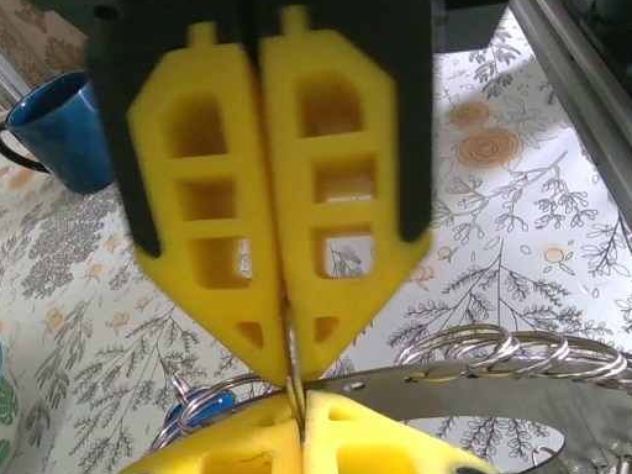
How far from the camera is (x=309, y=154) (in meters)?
0.075

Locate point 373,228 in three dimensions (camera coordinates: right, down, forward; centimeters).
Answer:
(0.9, -0.1, 7.8)

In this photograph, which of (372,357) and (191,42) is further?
(372,357)

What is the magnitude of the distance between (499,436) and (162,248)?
0.578 feet

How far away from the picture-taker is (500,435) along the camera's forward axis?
20.1 centimetres

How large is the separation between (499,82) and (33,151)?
391mm

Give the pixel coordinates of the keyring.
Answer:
(489,398)

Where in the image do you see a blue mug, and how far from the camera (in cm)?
(69,132), 40.3 cm

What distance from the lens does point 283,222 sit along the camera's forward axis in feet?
0.258

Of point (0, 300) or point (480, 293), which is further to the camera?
point (0, 300)

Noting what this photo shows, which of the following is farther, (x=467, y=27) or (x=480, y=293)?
(x=480, y=293)

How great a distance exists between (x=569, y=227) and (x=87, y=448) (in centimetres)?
28.9

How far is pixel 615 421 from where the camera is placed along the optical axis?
0.414 feet

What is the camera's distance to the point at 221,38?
72mm

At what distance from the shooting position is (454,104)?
35.9 centimetres

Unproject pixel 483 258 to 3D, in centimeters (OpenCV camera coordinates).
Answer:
(9.0, 1.2, 26.2)

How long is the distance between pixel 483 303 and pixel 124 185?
206 mm

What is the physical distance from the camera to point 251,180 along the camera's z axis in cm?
7.7

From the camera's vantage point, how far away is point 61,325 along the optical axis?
33.9 centimetres
